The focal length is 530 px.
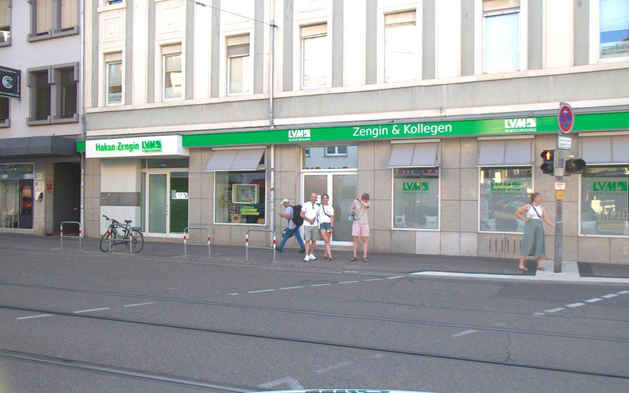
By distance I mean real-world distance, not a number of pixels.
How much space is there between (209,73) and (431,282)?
1157 cm

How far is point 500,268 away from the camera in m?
13.1

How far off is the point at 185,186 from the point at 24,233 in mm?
7545

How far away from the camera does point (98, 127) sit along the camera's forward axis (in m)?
21.1

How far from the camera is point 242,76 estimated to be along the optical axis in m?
18.8

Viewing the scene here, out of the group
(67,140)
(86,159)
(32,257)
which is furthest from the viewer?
(67,140)

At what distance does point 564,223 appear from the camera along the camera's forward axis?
46.1ft

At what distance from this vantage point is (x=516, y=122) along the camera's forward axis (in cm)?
1415

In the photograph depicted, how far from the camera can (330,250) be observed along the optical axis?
47.8 feet

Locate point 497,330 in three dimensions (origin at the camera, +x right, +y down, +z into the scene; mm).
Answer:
(2237, 1646, 6663)

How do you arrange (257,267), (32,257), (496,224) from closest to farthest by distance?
(257,267), (496,224), (32,257)

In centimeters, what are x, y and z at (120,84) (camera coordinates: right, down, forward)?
(-796, -412, 2110)

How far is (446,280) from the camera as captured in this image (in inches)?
448

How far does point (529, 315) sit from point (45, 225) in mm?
20584

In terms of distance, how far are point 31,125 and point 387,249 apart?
53.8 ft

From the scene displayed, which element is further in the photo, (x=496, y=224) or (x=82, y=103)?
(x=82, y=103)

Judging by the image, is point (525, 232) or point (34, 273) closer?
point (34, 273)

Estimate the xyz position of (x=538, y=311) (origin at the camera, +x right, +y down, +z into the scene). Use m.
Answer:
(3.28, 1.69, 7.92)

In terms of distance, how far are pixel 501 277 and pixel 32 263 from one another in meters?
12.0

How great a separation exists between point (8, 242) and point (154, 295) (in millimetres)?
15370

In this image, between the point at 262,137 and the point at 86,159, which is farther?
the point at 86,159

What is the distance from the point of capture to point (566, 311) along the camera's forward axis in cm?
795

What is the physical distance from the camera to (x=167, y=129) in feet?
64.3
